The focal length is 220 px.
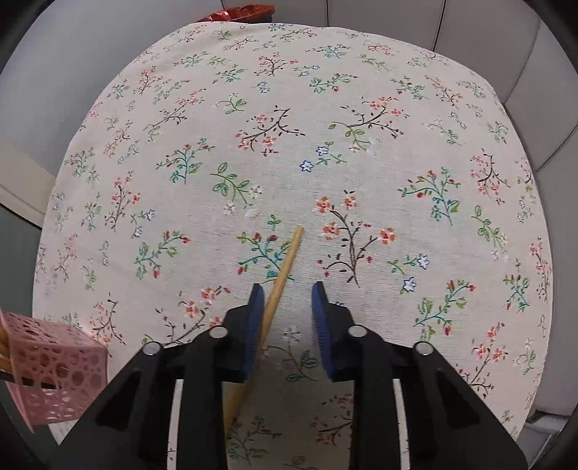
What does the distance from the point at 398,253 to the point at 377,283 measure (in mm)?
23

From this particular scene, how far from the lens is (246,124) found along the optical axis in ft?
0.548

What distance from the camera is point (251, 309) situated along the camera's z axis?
3.65 inches

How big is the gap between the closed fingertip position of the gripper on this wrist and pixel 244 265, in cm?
3.4

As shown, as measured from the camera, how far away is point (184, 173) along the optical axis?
159mm

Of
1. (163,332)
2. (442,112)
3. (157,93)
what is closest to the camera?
(163,332)

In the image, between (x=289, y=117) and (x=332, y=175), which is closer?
(x=332, y=175)

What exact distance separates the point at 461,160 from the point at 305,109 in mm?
140

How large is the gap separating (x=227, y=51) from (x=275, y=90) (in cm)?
14.6

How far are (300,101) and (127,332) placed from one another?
0.236m

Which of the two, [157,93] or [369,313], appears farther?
[157,93]

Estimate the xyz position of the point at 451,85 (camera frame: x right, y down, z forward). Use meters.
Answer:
(0.195, -0.181, 0.166)

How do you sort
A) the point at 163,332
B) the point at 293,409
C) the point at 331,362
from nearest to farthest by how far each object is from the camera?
the point at 331,362 → the point at 293,409 → the point at 163,332

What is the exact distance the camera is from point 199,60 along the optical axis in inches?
8.79

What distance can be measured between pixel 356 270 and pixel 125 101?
0.357 m

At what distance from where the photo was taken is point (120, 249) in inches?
5.75

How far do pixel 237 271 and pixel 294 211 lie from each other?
5.1cm

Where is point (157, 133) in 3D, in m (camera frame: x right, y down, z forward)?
(-0.133, -0.104, 0.181)

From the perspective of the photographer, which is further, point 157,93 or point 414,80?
point 157,93

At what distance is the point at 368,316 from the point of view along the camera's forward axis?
0.114 metres

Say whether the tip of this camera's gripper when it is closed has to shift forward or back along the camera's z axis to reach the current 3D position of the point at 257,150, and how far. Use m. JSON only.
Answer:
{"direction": "forward", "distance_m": 0.027}

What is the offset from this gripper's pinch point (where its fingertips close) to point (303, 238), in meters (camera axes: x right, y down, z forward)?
(0.008, -0.035, 0.003)

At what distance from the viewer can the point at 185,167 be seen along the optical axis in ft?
0.527

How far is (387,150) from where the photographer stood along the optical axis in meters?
0.145

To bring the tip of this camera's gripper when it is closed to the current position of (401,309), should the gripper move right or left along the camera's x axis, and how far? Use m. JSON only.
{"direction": "right", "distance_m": 0.064}

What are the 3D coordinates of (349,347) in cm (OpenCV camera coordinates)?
(2.2, 4.0, 7.0)

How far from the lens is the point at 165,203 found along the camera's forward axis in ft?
0.500
